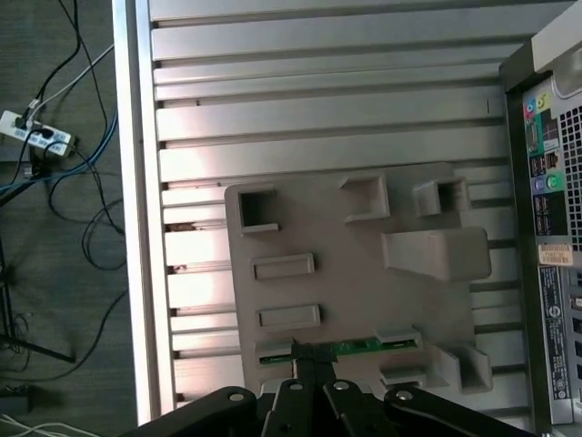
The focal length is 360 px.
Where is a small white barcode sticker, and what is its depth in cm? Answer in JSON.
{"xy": [550, 254], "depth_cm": 30.6}
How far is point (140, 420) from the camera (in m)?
0.324
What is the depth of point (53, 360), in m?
1.151
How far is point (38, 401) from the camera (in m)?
1.148
